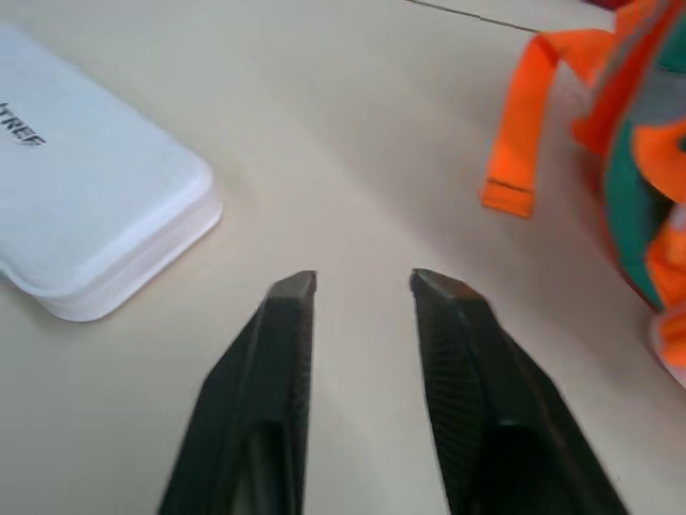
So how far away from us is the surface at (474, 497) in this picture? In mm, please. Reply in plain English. The surface at (474, 497) appears at a camera distance of 64 mm.
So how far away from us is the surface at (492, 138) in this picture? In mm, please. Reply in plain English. The surface at (492, 138) appears at a camera distance of 255 mm.
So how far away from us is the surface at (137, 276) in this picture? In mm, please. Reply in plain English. The surface at (137, 276) appears at a camera distance of 176 mm.
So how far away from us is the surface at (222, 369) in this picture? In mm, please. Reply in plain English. The surface at (222, 369) appears at a camera distance of 65 mm.
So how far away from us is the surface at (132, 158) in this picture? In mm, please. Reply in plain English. The surface at (132, 158) appears at a camera distance of 184 mm.
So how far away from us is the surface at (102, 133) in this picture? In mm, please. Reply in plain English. The surface at (102, 133) appears at a camera distance of 191 mm.
